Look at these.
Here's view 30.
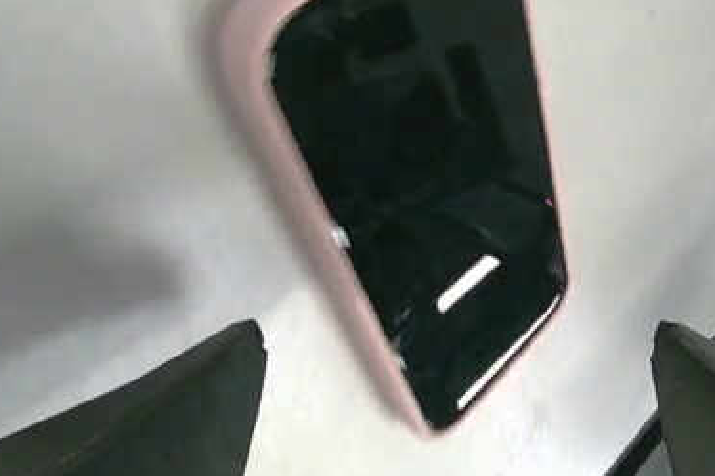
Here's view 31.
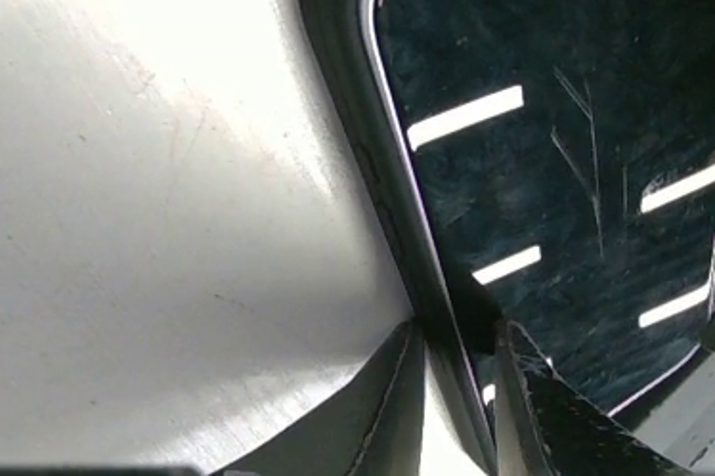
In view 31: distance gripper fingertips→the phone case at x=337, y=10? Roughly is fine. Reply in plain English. From the fingertips, the distance to the phone case at x=337, y=10 comes to 74 millimeters.
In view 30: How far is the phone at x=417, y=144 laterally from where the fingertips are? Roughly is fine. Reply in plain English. Seen from the wrist camera, the phone at x=417, y=144 is offset from the fingertips by 9 millimeters left.
